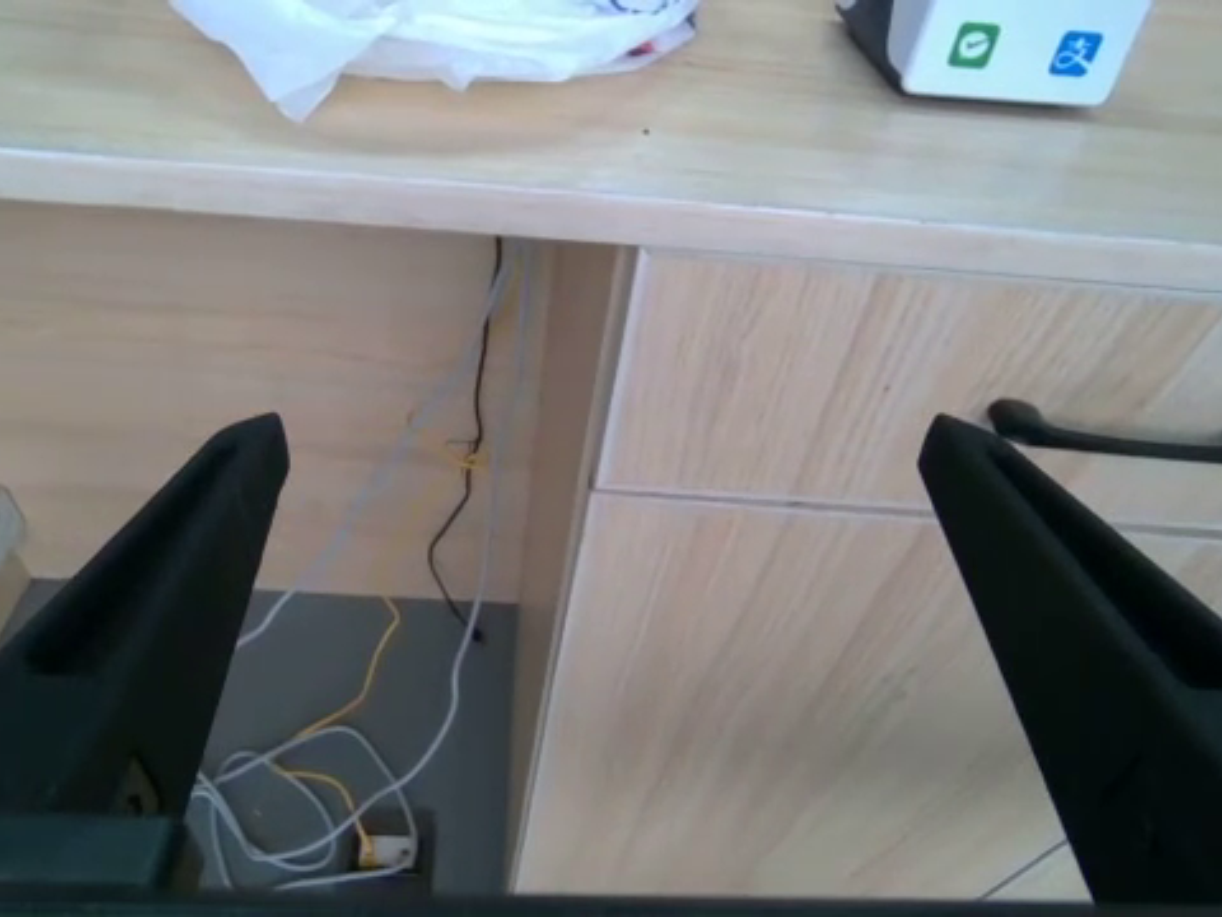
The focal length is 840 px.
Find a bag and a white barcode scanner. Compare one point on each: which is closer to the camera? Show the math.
Bag: at (456, 42), depth ≈ 28.5 cm
White barcode scanner: at (961, 49), depth ≈ 33.5 cm
Depths: 28.5 < 33.5
Closer to the camera: bag
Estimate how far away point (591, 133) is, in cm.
30.7
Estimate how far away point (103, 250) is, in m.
0.866
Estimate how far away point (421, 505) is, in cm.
113.2
